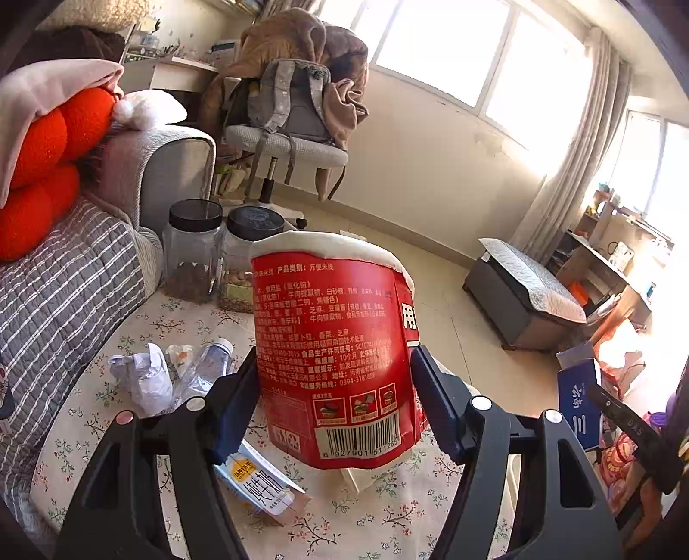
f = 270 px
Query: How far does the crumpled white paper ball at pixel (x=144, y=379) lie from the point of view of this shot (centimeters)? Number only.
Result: 21.6
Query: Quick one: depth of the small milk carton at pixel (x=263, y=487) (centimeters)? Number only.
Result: 20.2
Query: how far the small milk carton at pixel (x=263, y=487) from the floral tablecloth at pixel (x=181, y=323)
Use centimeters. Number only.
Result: 27.8
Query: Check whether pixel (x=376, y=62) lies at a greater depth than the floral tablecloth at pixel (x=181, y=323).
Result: Yes.
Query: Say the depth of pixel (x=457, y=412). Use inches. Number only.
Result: 2.8
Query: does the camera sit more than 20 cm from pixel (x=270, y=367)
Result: No.
